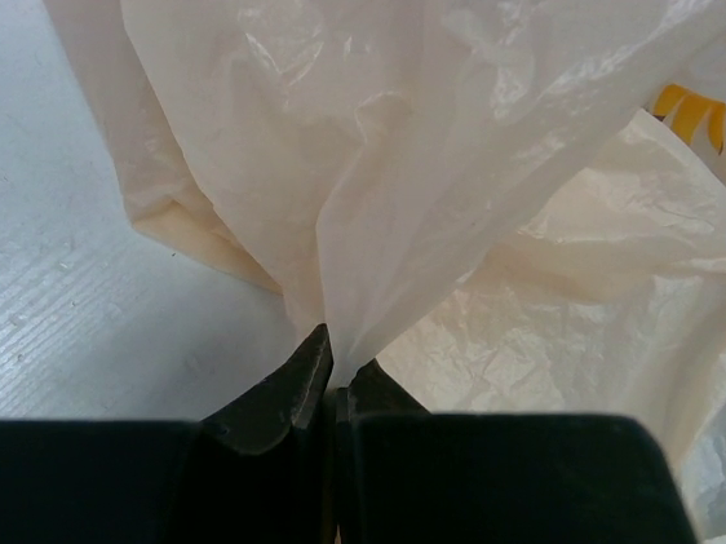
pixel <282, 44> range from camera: 166 mm.
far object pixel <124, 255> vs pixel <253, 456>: Pixel <124, 255>.
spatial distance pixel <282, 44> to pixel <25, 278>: 107 mm.
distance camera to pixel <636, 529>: 30 mm.
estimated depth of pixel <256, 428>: 75 mm.
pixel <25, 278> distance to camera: 142 mm.
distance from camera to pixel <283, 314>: 178 mm.
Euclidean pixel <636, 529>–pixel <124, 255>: 157 mm.
